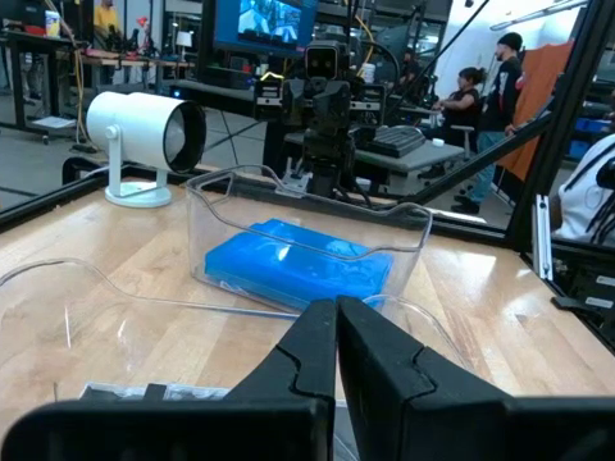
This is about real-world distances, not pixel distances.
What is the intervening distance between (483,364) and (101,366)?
0.362 meters

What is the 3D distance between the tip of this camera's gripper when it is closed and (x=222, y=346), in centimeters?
29.5

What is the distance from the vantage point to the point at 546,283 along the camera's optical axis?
0.663m

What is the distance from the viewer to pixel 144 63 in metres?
3.851

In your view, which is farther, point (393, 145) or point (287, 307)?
point (393, 145)

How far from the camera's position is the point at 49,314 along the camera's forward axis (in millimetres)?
374

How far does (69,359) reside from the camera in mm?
327

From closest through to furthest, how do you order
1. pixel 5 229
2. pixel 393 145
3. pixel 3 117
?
pixel 5 229 → pixel 393 145 → pixel 3 117

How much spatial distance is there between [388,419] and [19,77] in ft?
14.548

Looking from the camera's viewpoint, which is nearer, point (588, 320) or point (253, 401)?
point (253, 401)

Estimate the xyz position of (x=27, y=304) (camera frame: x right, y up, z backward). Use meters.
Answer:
(-0.266, -0.070, -0.380)

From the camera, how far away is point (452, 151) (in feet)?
4.352

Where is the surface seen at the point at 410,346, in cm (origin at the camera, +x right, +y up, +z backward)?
(1.9, -2.1, -7.6)

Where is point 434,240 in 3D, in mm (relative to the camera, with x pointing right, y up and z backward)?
(233, -18, -769)

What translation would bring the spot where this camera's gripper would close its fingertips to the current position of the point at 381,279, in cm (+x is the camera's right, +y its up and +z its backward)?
(7.6, -3.5, -35.8)

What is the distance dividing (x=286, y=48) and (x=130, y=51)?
10.758ft

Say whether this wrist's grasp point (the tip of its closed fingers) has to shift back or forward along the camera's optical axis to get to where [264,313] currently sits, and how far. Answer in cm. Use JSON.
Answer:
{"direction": "forward", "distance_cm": 33.2}

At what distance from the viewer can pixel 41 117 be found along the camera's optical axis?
3.760m

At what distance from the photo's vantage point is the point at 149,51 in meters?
3.935

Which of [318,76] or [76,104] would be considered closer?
[318,76]

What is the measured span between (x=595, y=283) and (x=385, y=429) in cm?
89.1

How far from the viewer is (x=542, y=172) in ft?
2.424

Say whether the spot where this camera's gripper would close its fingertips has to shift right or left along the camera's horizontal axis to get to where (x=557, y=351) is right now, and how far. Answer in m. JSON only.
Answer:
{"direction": "right", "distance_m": 0.277}

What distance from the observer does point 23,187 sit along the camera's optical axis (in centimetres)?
248.6

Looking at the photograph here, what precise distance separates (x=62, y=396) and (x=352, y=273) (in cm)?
29.5

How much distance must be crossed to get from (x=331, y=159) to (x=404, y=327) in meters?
0.370

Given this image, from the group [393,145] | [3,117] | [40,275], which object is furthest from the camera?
[3,117]
